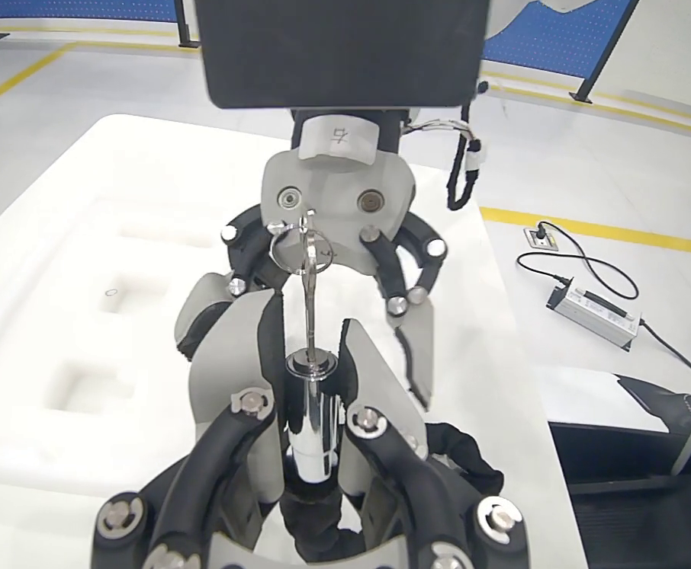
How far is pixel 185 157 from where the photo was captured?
52.5cm

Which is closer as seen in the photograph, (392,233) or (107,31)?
(392,233)

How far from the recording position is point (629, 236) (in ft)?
5.722

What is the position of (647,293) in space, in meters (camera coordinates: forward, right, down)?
(1.466, 1.162, 0.034)

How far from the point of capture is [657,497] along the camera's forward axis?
0.565m

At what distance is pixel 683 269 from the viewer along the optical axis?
1.633 meters

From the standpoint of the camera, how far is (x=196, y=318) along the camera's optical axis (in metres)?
0.158

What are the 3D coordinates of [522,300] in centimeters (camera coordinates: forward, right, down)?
(132.5, 61.7, 5.7)

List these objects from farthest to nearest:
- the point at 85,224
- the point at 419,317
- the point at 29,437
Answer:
the point at 85,224
the point at 29,437
the point at 419,317

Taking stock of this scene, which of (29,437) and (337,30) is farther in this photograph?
(29,437)

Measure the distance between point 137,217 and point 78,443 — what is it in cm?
24.4

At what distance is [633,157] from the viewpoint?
7.703 feet

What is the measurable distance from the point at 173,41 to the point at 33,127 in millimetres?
1449

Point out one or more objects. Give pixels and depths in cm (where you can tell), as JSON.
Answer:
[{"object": "key", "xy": [309, 289]}, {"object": "chrome lock cylinder", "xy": [313, 413], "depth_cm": 10.8}]

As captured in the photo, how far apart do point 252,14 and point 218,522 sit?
10.1 centimetres

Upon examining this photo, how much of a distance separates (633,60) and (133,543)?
3.744 meters

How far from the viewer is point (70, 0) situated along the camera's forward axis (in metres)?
2.468

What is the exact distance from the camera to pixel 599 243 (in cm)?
166.2
